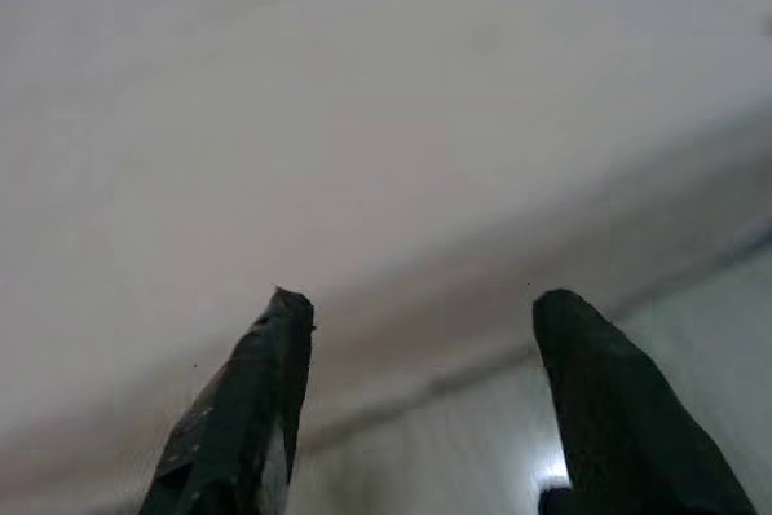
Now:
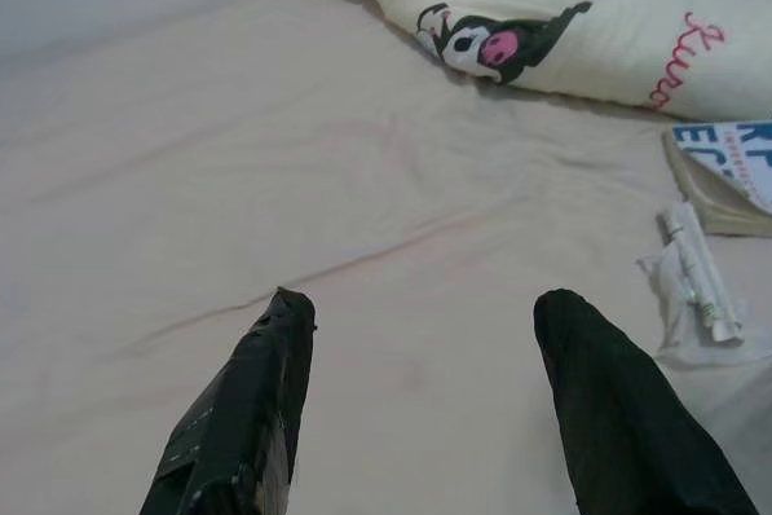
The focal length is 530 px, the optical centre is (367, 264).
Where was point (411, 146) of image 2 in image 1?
out of view
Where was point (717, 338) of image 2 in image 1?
out of view
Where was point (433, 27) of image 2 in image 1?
out of view
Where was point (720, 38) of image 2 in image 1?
out of view
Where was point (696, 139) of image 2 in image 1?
out of view
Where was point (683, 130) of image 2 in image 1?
out of view
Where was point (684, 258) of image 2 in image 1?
out of view
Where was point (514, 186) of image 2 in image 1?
out of view
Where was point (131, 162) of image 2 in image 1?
out of view
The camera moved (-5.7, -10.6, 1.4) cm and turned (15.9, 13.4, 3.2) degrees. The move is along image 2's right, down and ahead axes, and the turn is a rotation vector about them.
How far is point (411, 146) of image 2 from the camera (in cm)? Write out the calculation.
Same point in image 1: out of view, so can't triangulate
Estimated depth ~ 57.5 cm
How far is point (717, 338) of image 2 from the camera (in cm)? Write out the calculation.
Same point in image 1: out of view, so can't triangulate
Estimated depth ~ 39.8 cm
